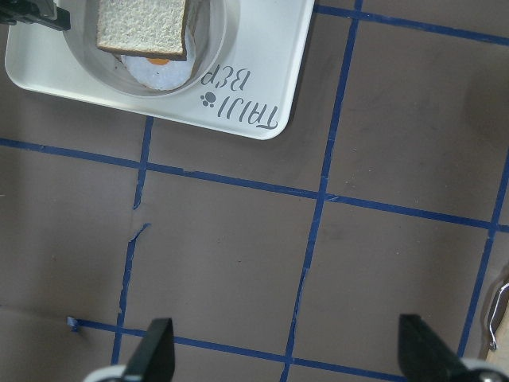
Q: what move, relative to the hand itself, reaches the bread @ [144, 28]
Roughly is fine. Reply in plain English.
A: 14 centimetres to the left, 22 centimetres up and 28 centimetres forward, relative to the hand.
